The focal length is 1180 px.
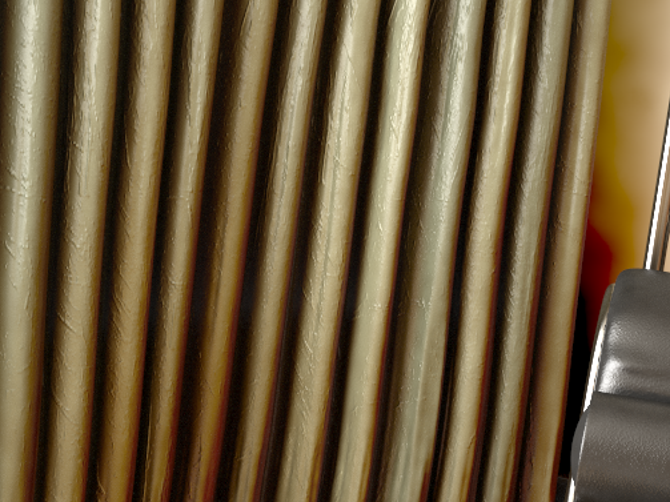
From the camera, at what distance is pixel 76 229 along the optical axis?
182 cm

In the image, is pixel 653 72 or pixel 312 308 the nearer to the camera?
pixel 312 308

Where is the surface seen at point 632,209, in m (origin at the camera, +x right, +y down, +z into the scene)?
(0.62, -0.09, 2.45)

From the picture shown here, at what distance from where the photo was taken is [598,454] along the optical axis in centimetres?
133

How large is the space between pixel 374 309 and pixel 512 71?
497 mm

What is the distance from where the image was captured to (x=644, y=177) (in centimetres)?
243

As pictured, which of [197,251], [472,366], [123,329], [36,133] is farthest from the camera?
[472,366]

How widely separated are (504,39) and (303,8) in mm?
385

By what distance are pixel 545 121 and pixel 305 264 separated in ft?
1.69

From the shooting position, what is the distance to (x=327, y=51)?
2048 millimetres

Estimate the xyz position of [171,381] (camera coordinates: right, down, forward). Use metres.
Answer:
(-0.27, 0.21, 2.00)

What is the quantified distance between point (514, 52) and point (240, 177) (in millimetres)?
548

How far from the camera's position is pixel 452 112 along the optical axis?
209 centimetres

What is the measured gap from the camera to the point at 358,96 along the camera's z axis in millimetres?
2029

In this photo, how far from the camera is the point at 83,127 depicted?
5.84 ft

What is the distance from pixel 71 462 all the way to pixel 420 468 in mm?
665

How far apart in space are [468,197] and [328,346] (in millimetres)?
376

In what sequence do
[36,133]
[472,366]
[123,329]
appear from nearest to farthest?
[36,133], [123,329], [472,366]

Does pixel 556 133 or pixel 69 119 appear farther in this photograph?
pixel 556 133

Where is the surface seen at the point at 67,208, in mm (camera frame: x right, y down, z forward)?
(-409, -67, 1817)

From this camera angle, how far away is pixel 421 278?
85.8 inches

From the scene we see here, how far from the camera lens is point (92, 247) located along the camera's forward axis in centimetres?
183
